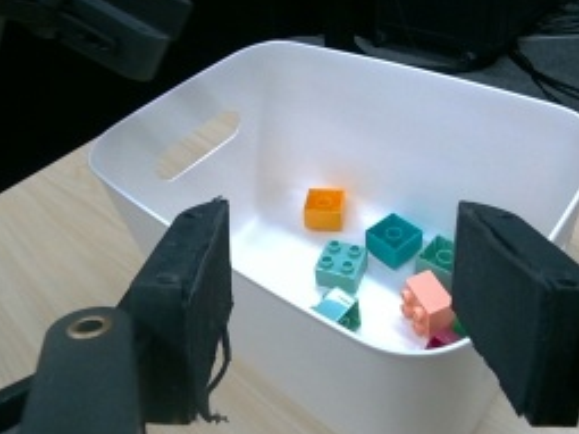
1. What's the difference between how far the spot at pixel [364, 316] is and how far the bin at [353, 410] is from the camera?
About 11.7cm.
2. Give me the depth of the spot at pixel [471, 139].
About 31.3cm.
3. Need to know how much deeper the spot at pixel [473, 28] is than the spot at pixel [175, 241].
About 163.3cm.
